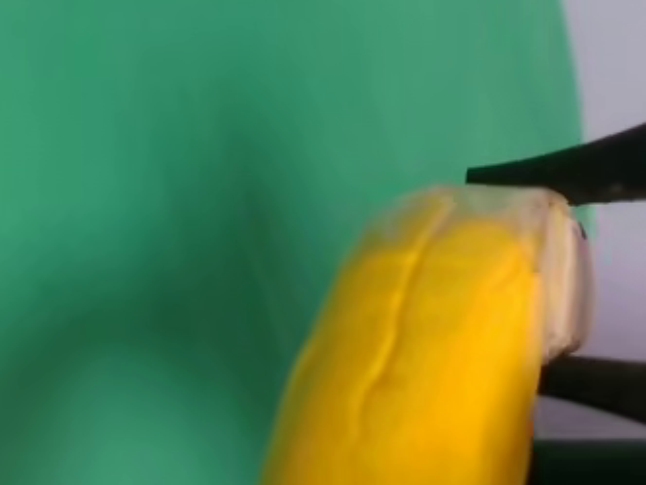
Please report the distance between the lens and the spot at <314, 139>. 50.7 centimeters
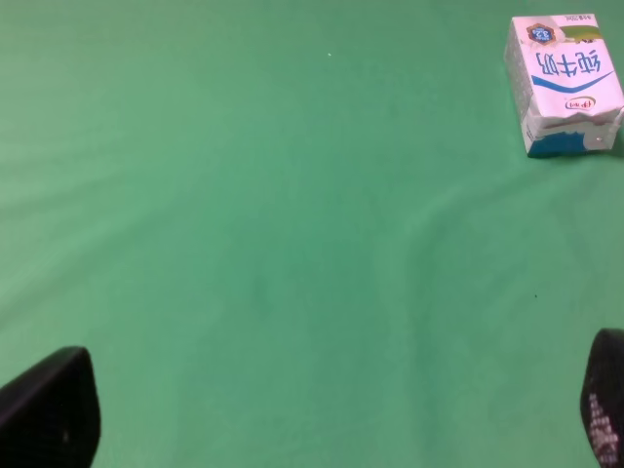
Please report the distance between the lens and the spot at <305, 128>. 44.4 centimeters
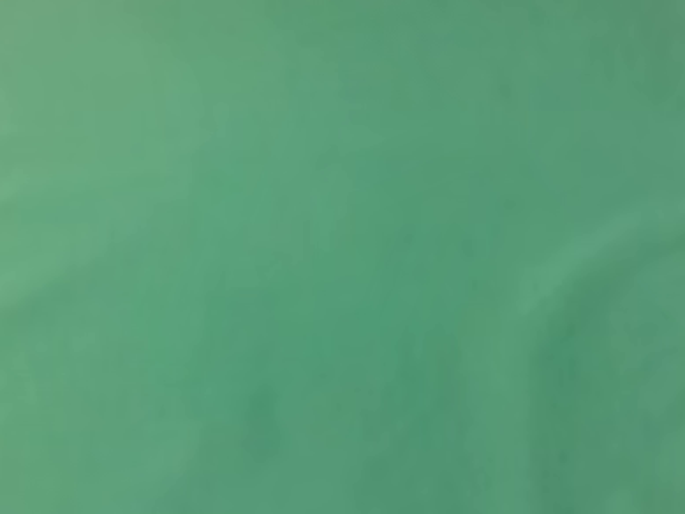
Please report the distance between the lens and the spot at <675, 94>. 45.3 centimeters
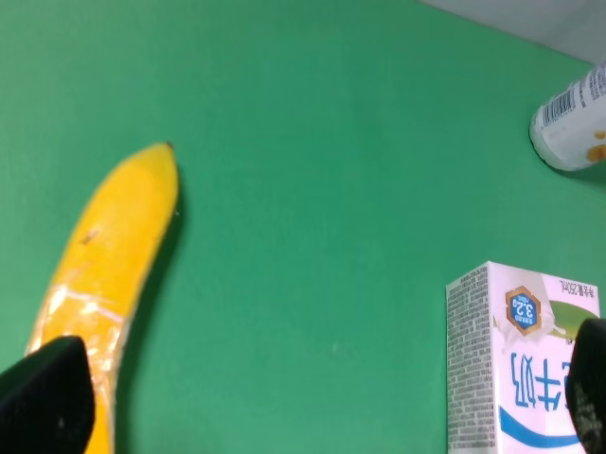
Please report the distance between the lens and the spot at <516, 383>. 24.0 centimeters
